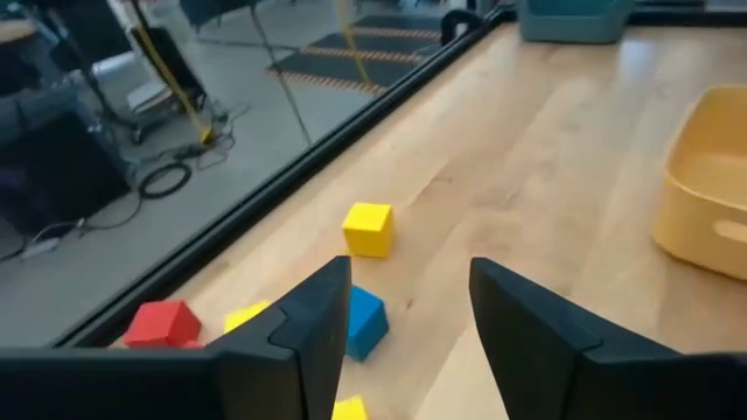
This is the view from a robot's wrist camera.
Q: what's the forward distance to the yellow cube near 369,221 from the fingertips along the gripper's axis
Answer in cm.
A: 16.3 cm
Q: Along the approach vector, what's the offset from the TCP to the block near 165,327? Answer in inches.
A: 3.9 in
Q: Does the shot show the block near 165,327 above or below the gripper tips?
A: Below
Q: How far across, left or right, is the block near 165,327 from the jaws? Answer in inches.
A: 5.6 in to the left
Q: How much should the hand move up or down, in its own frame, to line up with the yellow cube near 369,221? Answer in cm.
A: 4.4 cm down
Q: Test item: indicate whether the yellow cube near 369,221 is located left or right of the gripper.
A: Left
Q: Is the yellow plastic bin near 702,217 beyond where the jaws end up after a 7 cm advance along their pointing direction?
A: Yes
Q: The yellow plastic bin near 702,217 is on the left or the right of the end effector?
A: Right
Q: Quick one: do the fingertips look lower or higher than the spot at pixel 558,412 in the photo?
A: Higher
